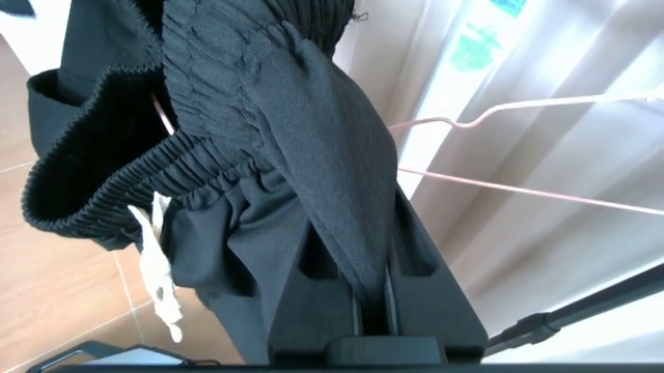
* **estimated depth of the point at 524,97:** 0.547 m
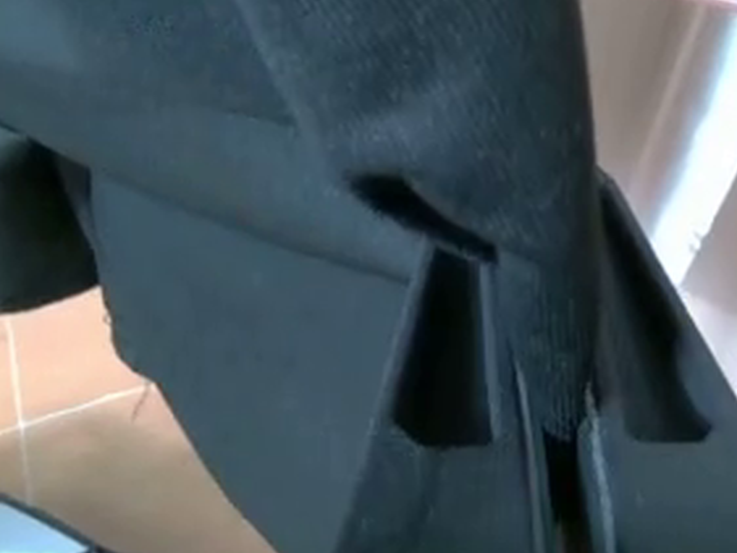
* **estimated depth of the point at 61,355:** 1.287 m
